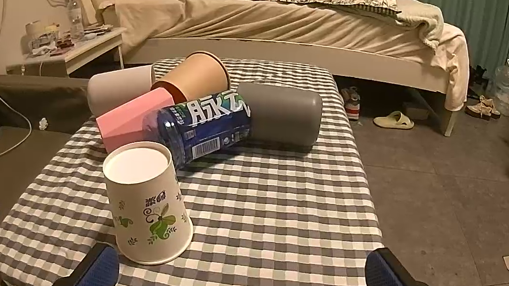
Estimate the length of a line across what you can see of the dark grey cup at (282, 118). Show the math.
Physical size ~ 8.1 cm
Opposite edges: (251, 114), (321, 123)
Size in the image = sqrt((321 - 251)**2 + (123 - 114)**2) = 71 px
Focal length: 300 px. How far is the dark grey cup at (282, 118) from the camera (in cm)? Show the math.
Distance from the camera = focal length * physical size / size in the image = 300 * 8.1 / 71 = 34.2 cm
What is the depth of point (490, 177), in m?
1.121
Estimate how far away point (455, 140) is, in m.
1.381
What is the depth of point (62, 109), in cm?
76.8
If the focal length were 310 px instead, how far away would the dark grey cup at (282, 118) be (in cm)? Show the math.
Distance from the camera = focal length * physical size / size in the image = 310 * 8.1 / 71 = 35.4 cm
